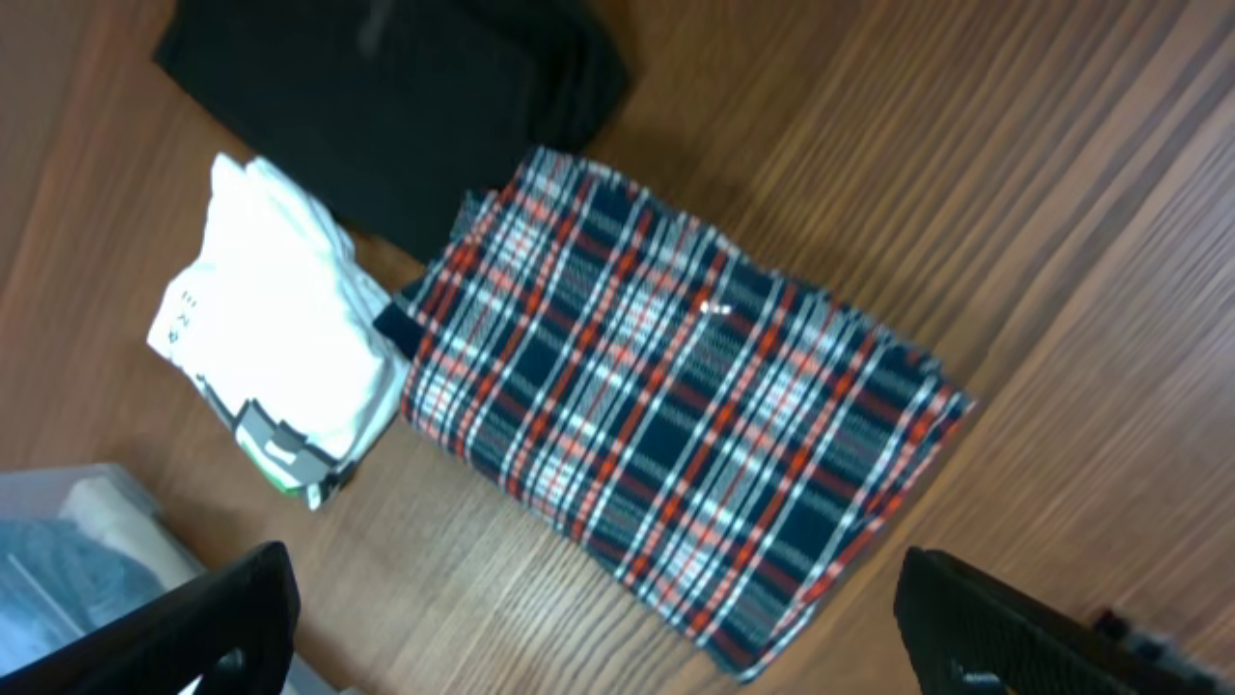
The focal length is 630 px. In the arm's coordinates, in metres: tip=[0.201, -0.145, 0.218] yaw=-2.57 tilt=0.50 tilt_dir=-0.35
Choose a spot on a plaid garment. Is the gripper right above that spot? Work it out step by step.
Plaid garment: pixel (684, 404)
Spot straight below the gripper: (750, 408)
Offset right in the image ≈ -0.029 m
Offset up in the image ≈ 0.001 m
Image right, in the arm's axes = (cos(yaw), sin(yaw)) = (cos(-2.57), sin(-2.57)) = (-0.841, -0.541)
Image up, in the arm's axes = (-sin(yaw), cos(yaw)) = (0.541, -0.841)
Move = offset right × image right + offset up × image up = -0.029 × (-0.841, -0.541) + 0.001 × (0.541, -0.841) = (0.025, 0.015) m
Target = tip + move = (0.201, -0.145) + (0.025, 0.015) = (0.226, -0.130) m
Length of the move = √(0.025² + 0.015²) = 0.029 m
Lined up (within 0.02 m)? 0.029 ≥ 0.02, so no
